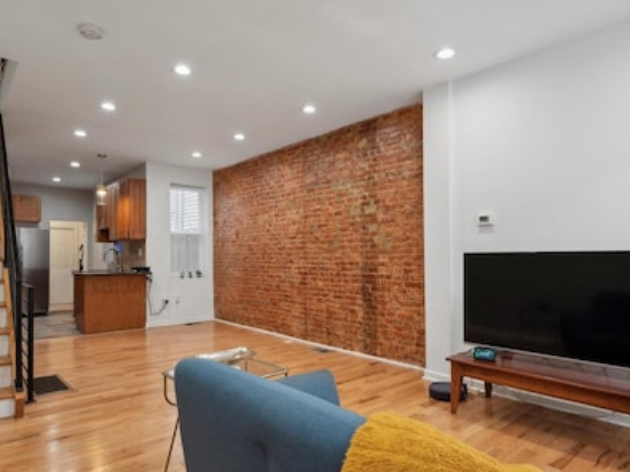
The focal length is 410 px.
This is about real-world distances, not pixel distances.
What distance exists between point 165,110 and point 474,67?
3163mm

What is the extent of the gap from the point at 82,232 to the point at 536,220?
925 centimetres

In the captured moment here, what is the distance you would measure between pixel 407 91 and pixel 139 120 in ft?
10.1

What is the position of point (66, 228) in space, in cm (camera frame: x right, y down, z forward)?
(-551, -14, 906)

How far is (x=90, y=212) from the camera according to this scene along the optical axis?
31.1 ft

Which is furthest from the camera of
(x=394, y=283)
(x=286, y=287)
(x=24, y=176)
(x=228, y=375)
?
(x=24, y=176)

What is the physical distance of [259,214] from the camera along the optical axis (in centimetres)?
654

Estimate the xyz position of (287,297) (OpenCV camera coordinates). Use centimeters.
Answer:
(-40, 91, 596)

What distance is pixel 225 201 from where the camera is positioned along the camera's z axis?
24.0 ft

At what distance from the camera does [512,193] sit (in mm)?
3406

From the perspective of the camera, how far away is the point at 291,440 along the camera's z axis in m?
0.85

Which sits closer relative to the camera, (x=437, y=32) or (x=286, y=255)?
(x=437, y=32)

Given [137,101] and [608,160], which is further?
[137,101]

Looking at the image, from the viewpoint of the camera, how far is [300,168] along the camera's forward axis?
5.82m

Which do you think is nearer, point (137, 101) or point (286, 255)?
point (137, 101)

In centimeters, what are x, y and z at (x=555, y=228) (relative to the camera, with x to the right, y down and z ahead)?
(182, -5, 316)

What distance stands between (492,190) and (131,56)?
315 centimetres

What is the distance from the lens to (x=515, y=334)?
3.07 meters

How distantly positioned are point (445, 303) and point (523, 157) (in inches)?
54.7

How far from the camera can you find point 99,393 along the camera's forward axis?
11.4ft

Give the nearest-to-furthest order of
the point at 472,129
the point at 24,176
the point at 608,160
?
the point at 608,160 → the point at 472,129 → the point at 24,176

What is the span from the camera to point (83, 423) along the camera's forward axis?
2.85 meters

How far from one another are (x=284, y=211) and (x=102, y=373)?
10.3 ft
